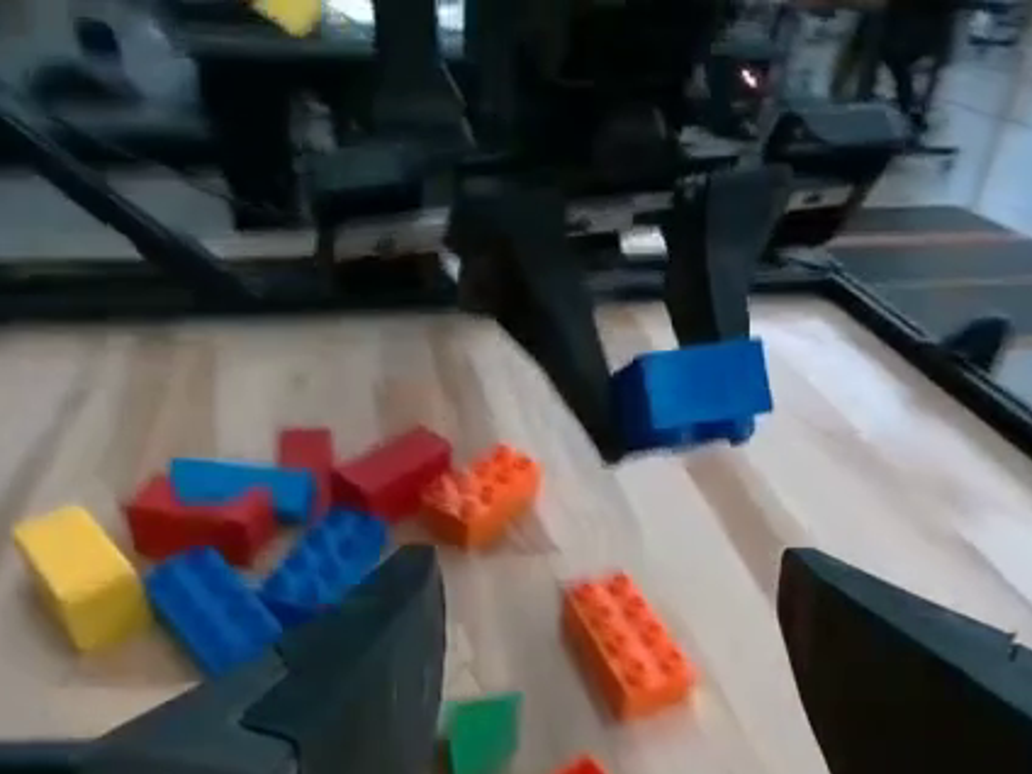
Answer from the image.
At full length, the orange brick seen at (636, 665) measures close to 6.4 cm.
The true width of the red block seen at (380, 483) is 3.8 cm.
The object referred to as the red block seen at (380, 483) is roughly 6.0 cm long.
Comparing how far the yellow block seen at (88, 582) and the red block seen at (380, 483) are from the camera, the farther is the red block.
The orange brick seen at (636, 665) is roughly 3.8 cm across.
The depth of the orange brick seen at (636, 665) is 31.6 cm.
